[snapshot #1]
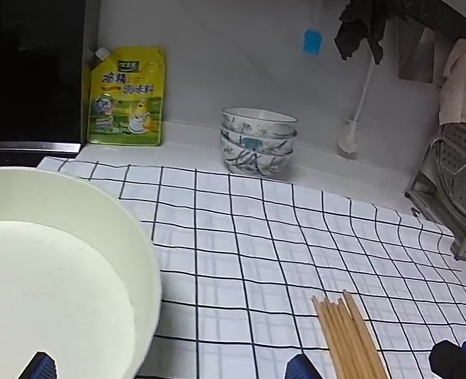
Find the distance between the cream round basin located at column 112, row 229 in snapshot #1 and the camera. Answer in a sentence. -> The cream round basin located at column 112, row 229 in snapshot #1 is at a depth of 10.1 in.
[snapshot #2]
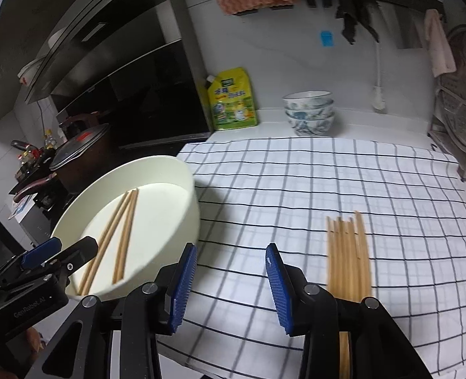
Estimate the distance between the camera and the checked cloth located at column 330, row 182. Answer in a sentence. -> Looking through the camera, the checked cloth located at column 330, row 182 is about 12.6 in away.
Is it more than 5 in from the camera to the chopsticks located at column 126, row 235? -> yes
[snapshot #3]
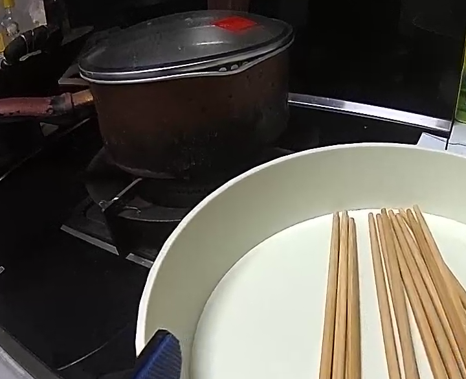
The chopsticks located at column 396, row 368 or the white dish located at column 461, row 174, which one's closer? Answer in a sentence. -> Looking at the white dish located at column 461, row 174 and the chopsticks located at column 396, row 368, what sits nearer the lens is the chopsticks.
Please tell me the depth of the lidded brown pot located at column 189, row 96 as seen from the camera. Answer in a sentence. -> Measured from the camera, the lidded brown pot located at column 189, row 96 is 11.0 in away.
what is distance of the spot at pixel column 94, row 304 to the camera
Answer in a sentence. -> In this image, the depth of the spot at pixel column 94, row 304 is roughly 11.8 in.
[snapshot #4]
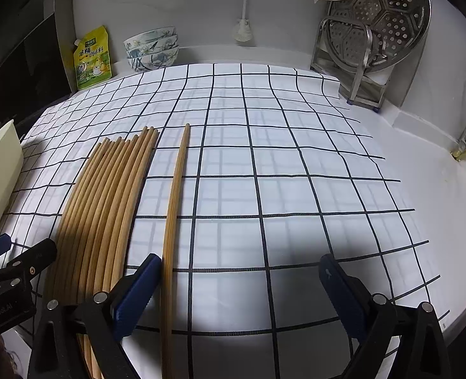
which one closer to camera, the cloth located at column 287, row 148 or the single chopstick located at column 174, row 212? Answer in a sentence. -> Of the cloth located at column 287, row 148 and the single chopstick located at column 174, row 212, the one in front from the camera's view is the single chopstick.
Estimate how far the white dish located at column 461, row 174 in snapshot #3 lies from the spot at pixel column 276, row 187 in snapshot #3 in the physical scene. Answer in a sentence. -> The direct distance between the spot at pixel column 276, row 187 in snapshot #3 and the white dish located at column 461, row 174 in snapshot #3 works out to 5.7 in.
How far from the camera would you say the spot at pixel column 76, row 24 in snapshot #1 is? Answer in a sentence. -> The distance from the camera to the spot at pixel column 76, row 24 in snapshot #1 is 16.5 in.
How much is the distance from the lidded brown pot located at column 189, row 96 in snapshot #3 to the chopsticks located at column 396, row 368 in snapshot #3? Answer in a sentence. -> The segment joining the lidded brown pot located at column 189, row 96 in snapshot #3 and the chopsticks located at column 396, row 368 in snapshot #3 has a length of 8.8 in.
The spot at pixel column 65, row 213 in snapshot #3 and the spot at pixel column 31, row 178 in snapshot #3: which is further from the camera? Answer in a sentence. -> Checking the spot at pixel column 65, row 213 in snapshot #3 against the spot at pixel column 31, row 178 in snapshot #3, the farther from the camera turns out to be the spot at pixel column 31, row 178 in snapshot #3.
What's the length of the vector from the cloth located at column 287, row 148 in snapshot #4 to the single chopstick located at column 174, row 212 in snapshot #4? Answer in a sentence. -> distance from the cloth located at column 287, row 148 in snapshot #4 to the single chopstick located at column 174, row 212 in snapshot #4 is roughly 4.7 in
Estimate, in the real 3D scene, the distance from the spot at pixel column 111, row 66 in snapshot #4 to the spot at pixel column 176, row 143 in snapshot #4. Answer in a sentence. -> The 3D distance between the spot at pixel column 111, row 66 in snapshot #4 and the spot at pixel column 176, row 143 in snapshot #4 comes to 17.9 in.
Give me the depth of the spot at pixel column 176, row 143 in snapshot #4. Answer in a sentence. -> The spot at pixel column 176, row 143 in snapshot #4 has a depth from the camera of 7.3 in.
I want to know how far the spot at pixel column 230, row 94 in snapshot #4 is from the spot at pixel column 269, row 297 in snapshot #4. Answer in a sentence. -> Taking depth into account, the spot at pixel column 230, row 94 in snapshot #4 and the spot at pixel column 269, row 297 in snapshot #4 are 10.1 in apart.
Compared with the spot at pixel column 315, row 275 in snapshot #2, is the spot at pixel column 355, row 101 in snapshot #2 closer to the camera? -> no
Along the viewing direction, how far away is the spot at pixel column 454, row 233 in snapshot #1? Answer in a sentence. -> The distance from the camera to the spot at pixel column 454, row 233 in snapshot #1 is 21.2 in.
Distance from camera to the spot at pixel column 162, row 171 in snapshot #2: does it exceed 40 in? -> no
